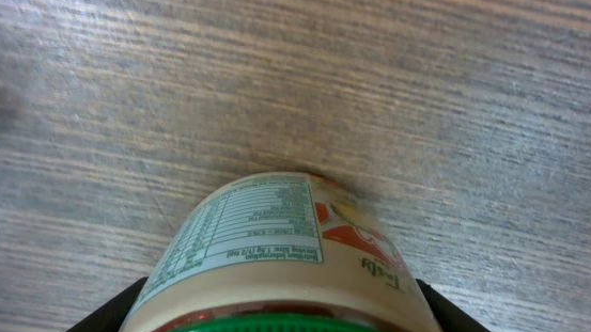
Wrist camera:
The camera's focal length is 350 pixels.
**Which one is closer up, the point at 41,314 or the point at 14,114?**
the point at 14,114

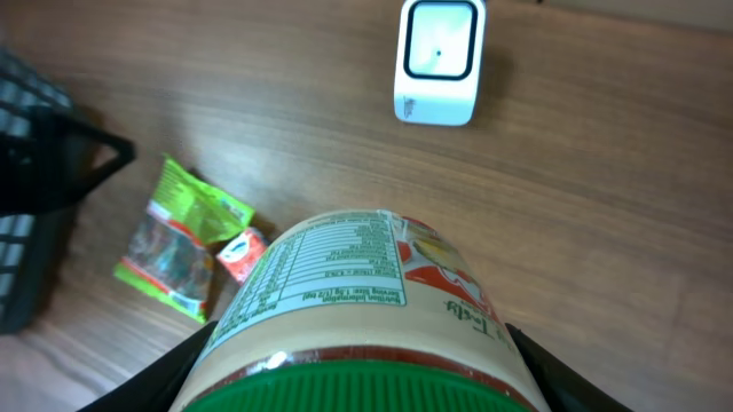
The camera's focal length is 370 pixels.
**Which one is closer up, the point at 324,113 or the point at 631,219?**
the point at 631,219

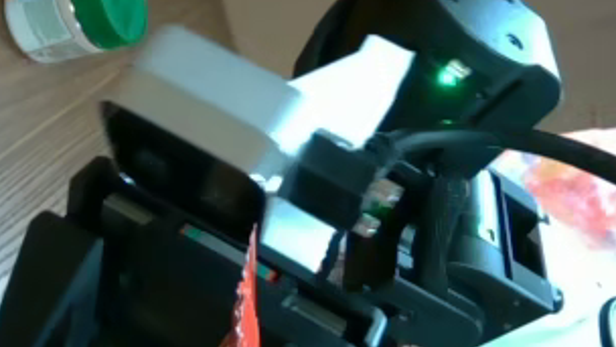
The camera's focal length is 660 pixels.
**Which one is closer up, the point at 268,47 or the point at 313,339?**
the point at 313,339

